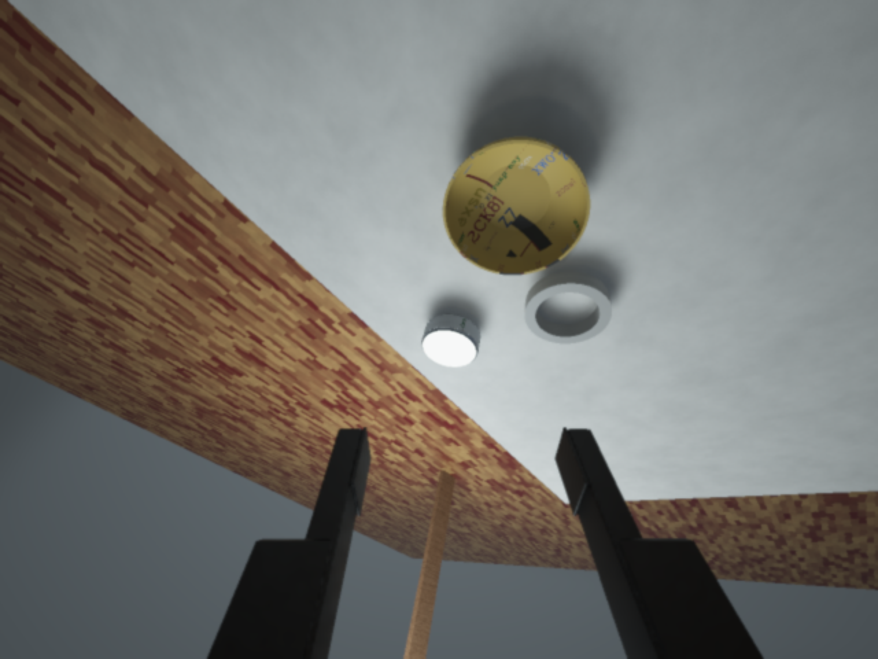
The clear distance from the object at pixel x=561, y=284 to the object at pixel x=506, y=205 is 4.0 cm.
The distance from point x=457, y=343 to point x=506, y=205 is 20.3 cm.
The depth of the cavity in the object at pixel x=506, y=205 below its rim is 3.7 cm.
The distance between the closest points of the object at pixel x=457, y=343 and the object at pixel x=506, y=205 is 11.6 cm.
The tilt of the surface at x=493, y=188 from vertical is 90 degrees.
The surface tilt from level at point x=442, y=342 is 0 degrees.
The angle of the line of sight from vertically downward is 48 degrees.
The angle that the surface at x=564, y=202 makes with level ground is 33 degrees.
